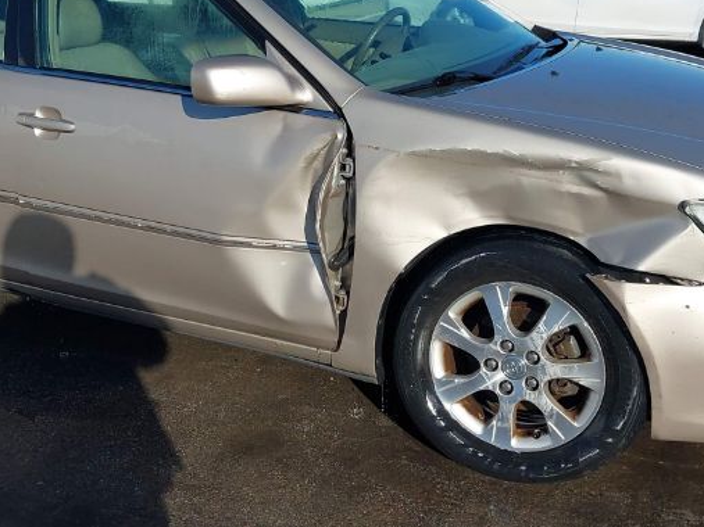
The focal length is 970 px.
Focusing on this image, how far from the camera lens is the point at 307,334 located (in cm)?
312

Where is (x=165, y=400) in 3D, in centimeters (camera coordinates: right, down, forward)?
(-68, 50, 357)

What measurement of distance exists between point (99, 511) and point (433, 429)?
104 centimetres

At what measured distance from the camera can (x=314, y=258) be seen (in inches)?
119

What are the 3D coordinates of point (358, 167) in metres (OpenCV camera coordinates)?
(0.02, -0.29, 2.89)

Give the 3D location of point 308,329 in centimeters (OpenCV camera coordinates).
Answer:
(-14, 21, 311)

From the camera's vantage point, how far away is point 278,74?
9.50 ft

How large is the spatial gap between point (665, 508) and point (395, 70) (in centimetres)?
159

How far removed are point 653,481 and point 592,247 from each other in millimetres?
840

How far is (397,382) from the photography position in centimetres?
304

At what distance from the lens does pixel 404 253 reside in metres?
2.87

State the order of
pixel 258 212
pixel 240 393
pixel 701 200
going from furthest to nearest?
1. pixel 240 393
2. pixel 258 212
3. pixel 701 200

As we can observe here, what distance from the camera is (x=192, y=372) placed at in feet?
12.4

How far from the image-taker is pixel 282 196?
299 centimetres

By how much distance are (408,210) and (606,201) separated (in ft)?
1.87

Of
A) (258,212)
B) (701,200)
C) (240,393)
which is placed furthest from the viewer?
(240,393)

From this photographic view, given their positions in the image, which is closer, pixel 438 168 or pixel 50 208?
pixel 438 168

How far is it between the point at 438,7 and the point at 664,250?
5.27ft

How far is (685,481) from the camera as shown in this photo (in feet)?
9.80

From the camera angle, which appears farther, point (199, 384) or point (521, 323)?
point (199, 384)

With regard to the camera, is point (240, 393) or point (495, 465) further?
point (240, 393)

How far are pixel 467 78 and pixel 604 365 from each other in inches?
41.9

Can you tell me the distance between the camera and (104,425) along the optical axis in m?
3.42
